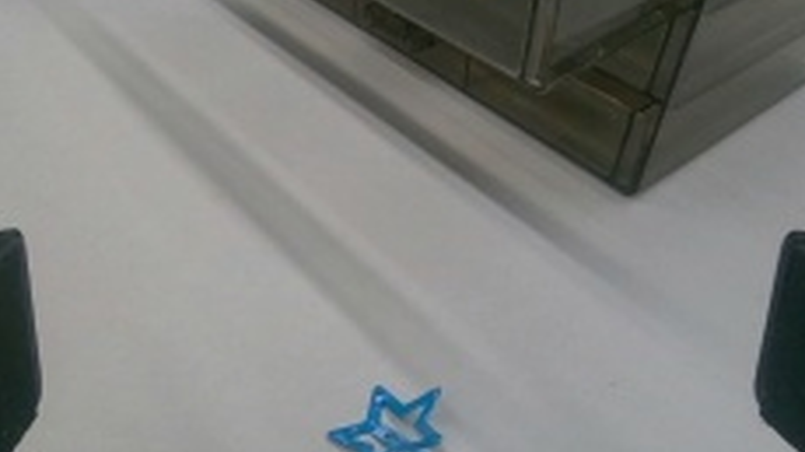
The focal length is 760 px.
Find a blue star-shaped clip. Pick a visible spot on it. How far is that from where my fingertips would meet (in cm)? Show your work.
Where the fingertips would meet: at (374, 250), depth ≈ 11.2 cm
Blue star-shaped clip: at (372, 443), depth ≈ 19.4 cm
Ahead = object depth - fingertip depth = 19.4 - 11.2 = 8.2 cm
Right of the fingertips ≈ 0.6 cm
Down from the fingertips ≈ 5.4 cm
Distance = √(ahead² + right² + down²) = √(8.2² + 0.6² + 5.4²) = 9.8 cm
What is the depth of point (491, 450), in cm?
19.3
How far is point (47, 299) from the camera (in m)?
0.231
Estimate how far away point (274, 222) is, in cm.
25.5
